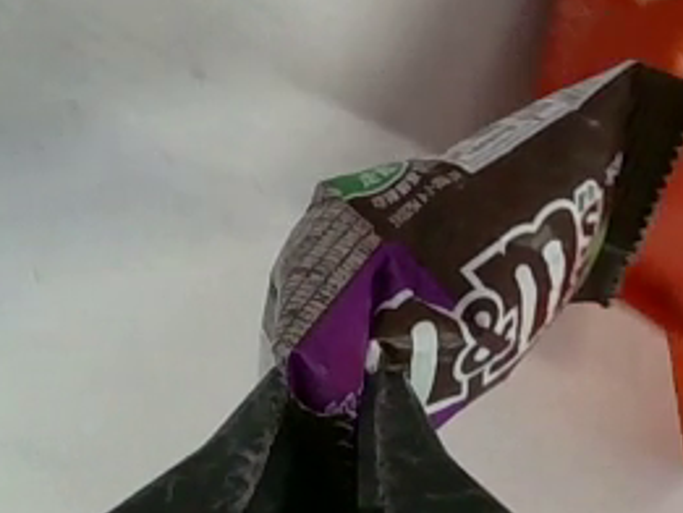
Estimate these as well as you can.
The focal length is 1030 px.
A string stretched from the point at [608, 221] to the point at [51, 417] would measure 13.5 cm.
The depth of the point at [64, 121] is 22.6 cm.
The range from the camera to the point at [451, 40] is 31.9 cm.
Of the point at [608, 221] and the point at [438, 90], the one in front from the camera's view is the point at [608, 221].
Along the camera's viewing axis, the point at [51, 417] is 24.0 cm out.
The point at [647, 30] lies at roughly 27.5 cm from the camera.
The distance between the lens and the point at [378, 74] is 29.7 cm.
